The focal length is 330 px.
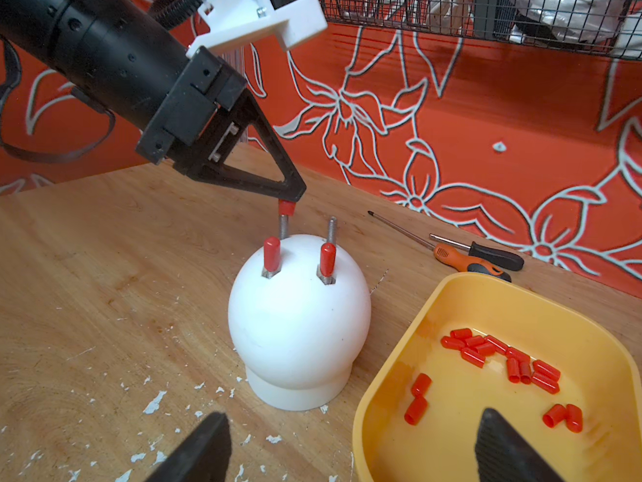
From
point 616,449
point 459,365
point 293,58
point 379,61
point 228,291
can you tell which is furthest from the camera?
point 293,58

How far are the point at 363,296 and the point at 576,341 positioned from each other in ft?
0.70

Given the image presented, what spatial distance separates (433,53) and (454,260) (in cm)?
32.2

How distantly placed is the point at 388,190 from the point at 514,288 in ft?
1.23

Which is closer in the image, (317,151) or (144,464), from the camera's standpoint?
(144,464)

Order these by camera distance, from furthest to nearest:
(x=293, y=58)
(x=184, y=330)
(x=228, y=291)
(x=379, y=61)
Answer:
(x=293, y=58) → (x=379, y=61) → (x=228, y=291) → (x=184, y=330)

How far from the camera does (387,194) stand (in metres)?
0.67

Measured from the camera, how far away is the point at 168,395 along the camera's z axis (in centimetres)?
28.8

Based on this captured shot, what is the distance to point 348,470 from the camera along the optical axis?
9.48 inches

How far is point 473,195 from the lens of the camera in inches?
21.77

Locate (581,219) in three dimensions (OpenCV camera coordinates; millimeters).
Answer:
(396, -31, 458)

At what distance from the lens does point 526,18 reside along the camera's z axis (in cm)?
31.3

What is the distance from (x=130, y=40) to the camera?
21.0cm

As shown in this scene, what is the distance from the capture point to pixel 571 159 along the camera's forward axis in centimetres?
44.4

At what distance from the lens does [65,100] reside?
62.0 centimetres

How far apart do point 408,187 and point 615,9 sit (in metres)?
0.39

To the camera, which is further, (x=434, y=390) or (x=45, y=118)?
(x=45, y=118)

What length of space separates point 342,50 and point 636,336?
0.62m

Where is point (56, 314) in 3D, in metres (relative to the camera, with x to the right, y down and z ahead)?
(-0.265, 0.070, 0.360)

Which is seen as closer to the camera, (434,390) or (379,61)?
(434,390)

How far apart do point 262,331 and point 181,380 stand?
0.11 meters

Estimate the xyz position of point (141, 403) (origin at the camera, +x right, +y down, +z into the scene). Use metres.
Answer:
(-0.144, 0.123, 0.282)

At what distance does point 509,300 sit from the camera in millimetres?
320
